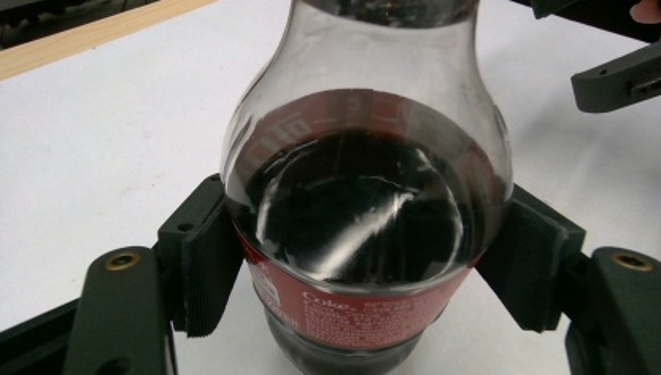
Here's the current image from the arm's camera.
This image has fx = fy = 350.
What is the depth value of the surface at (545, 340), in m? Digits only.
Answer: 0.167
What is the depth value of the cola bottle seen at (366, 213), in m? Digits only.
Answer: 0.064
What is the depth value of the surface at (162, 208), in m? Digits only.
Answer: 0.205
